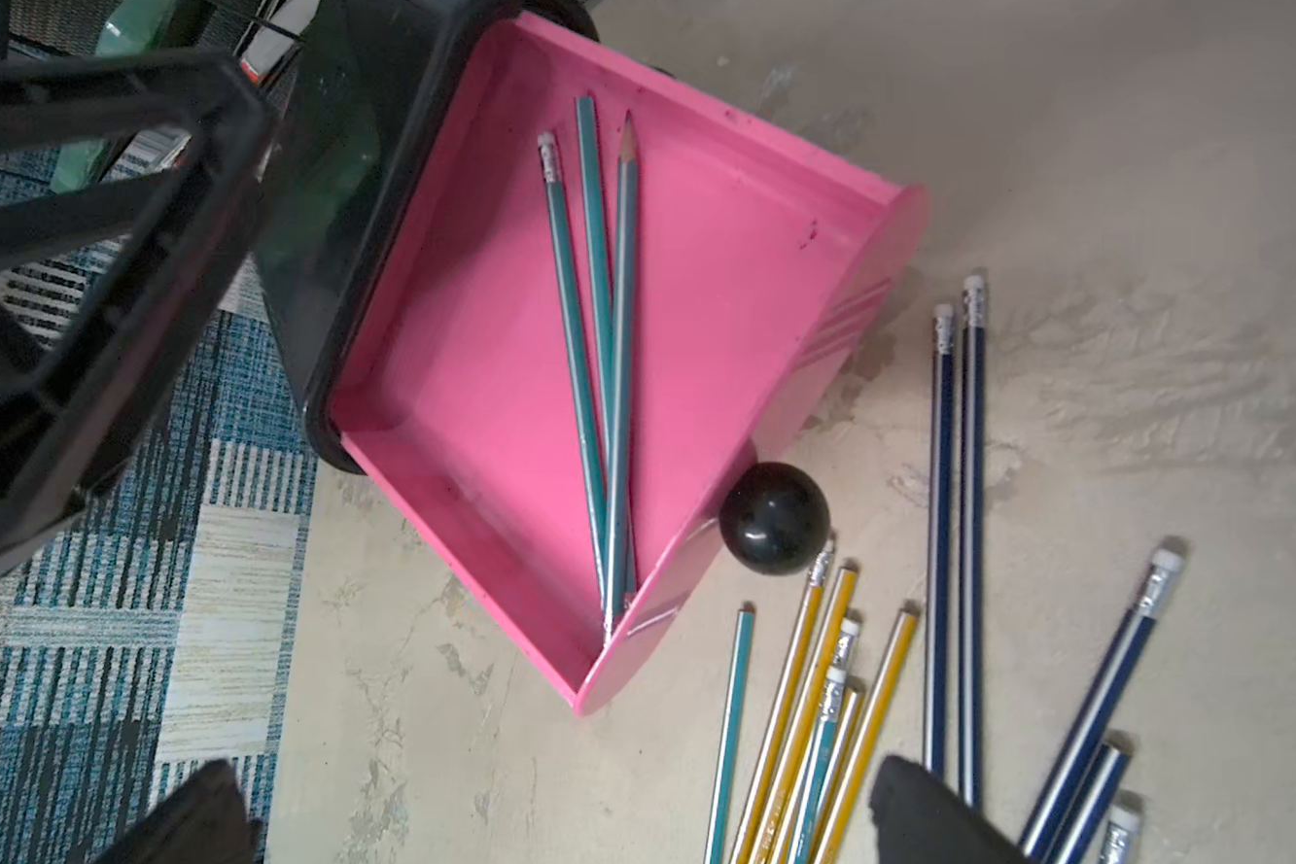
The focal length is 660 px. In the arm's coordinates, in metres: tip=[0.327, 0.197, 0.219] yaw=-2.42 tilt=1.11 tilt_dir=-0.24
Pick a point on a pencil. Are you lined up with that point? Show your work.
Pencil: at (545, 139)
Spot straight below the gripper: (1021, 747)
Error right in the image ≈ -0.076 m
Error up in the image ≈ 0.204 m
Image right, in the arm's axes = (cos(yaw), sin(yaw)) = (cos(-2.42), sin(-2.42)) = (-0.751, -0.661)
Image up, in the arm's axes = (-sin(yaw), cos(yaw)) = (0.661, -0.751)
Move = error right * image right + error up * image up = -0.076 * (-0.751, -0.661) + 0.204 * (0.661, -0.751) = (0.192, -0.103) m
Goal = tip + move = (0.327, 0.197) + (0.192, -0.103) = (0.519, 0.094) m
Distance to move = sqrt(0.192^2 + (-0.103)^2) = 0.218 m
Lined up (within 0.02 m)? 0.218 >= 0.02, so no
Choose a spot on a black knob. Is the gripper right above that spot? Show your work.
Black knob: at (773, 520)
Spot straight below the gripper: (1021, 747)
Error right in the image ≈ -0.016 m
Error up in the image ≈ 0.057 m
Image right, in the arm's axes = (cos(yaw), sin(yaw)) = (cos(-2.42), sin(-2.42)) = (-0.751, -0.661)
Image up, in the arm's axes = (-sin(yaw), cos(yaw)) = (0.661, -0.751)
Move = error right * image right + error up * image up = -0.016 * (-0.751, -0.661) + 0.057 * (0.661, -0.751) = (0.050, -0.032) m
Goal = tip + move = (0.327, 0.197) + (0.050, -0.032) = (0.377, 0.165) m
Distance to move = sqrt(0.050^2 + (-0.032)^2) = 0.059 m
Lined up (within 0.02 m)? 0.059 >= 0.02, so no
